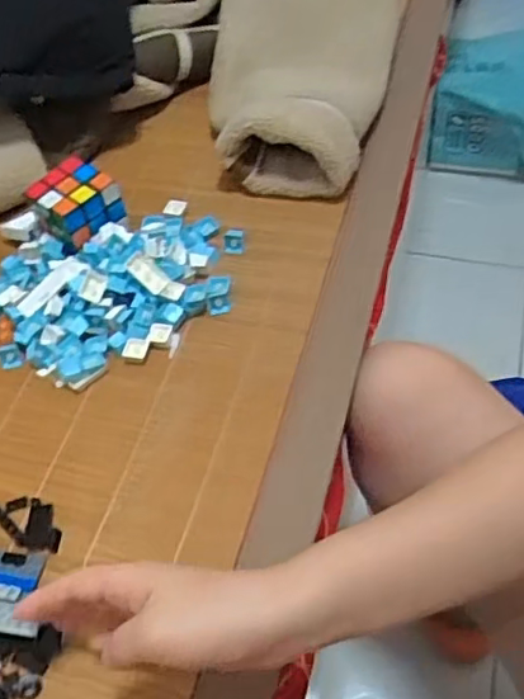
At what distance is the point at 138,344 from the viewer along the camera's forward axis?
579mm

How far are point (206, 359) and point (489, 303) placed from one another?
0.799m

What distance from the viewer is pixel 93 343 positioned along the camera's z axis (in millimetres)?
585

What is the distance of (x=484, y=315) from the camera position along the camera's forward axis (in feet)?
4.064

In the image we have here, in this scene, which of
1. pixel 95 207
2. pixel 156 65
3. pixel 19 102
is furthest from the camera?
pixel 156 65

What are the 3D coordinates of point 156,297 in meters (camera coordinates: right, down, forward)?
(-0.088, -0.043, 0.598)

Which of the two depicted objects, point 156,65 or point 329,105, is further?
point 156,65

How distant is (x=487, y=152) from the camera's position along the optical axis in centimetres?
133.3

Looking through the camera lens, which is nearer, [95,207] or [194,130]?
[95,207]

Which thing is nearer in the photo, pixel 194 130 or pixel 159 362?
pixel 159 362

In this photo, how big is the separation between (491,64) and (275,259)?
2.935 feet

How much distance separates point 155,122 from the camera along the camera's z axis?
0.776 m

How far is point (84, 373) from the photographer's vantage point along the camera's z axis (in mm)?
561

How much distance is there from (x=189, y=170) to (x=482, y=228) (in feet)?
2.358

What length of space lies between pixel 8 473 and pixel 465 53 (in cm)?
113.2

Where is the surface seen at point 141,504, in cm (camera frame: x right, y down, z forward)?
(-8.5, 11.0, 50.7)

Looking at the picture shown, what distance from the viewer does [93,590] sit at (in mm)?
384

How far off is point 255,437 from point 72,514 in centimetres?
14.1

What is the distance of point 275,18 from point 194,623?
2.178 ft

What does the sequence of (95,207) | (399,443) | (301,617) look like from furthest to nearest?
(95,207) > (399,443) > (301,617)

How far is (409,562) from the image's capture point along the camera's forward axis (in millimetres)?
375

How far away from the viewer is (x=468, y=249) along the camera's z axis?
1.237 metres

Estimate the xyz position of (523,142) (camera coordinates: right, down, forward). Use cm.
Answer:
(47.1, -37.3, 128.8)
